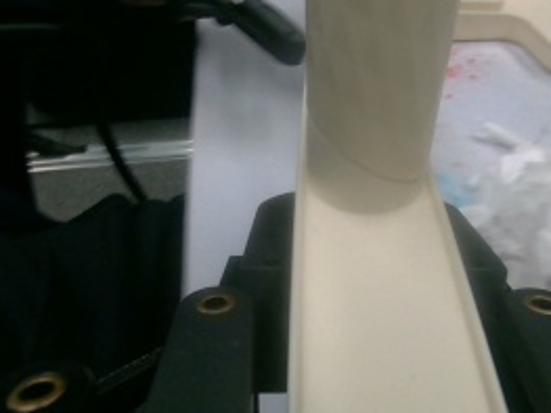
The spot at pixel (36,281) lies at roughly 9.6 inches from the camera.
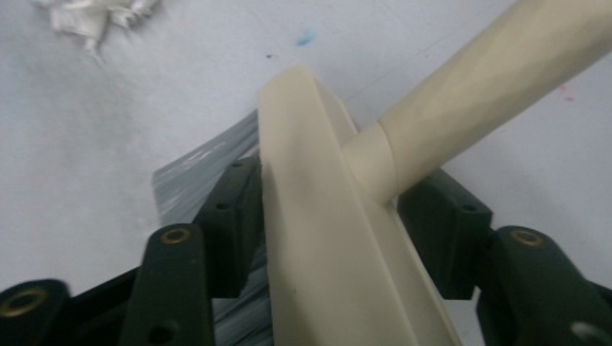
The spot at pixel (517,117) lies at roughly 6.2 inches from the camera.
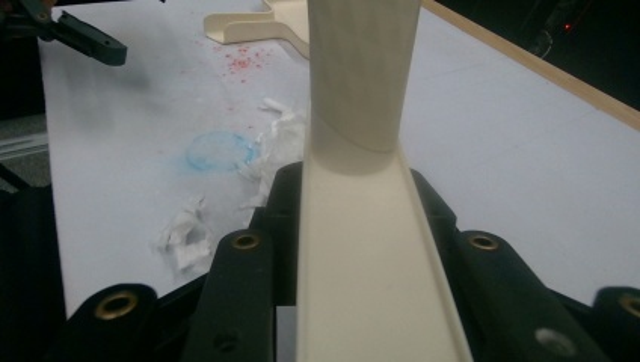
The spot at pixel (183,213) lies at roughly 8.0 inches from the camera.
